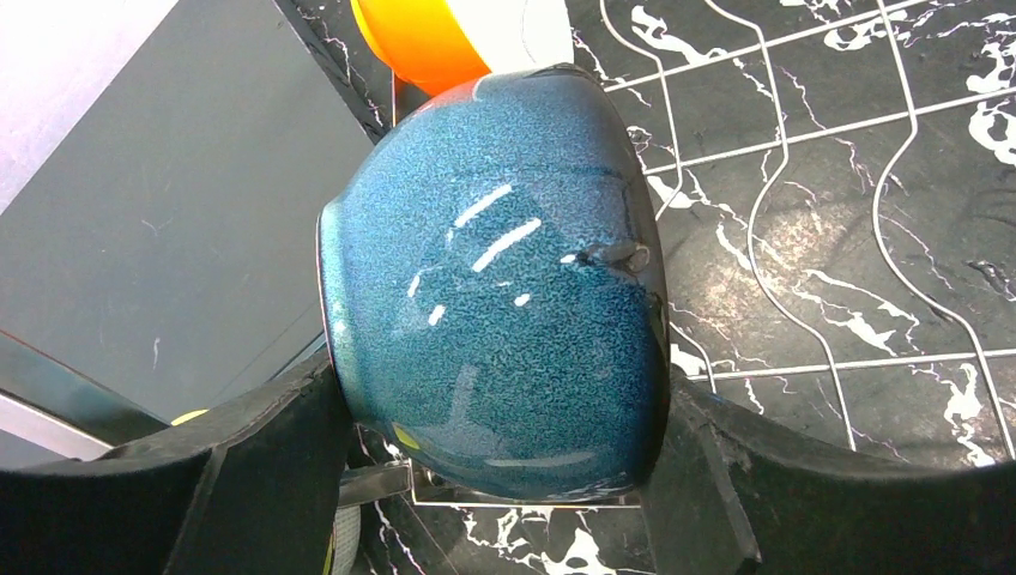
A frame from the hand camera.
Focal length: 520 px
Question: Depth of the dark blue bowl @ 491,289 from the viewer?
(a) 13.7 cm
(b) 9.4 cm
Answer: (b) 9.4 cm

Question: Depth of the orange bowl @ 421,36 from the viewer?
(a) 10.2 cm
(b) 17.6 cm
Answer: (b) 17.6 cm

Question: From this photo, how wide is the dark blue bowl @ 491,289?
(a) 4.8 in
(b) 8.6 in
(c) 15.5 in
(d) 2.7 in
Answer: (d) 2.7 in

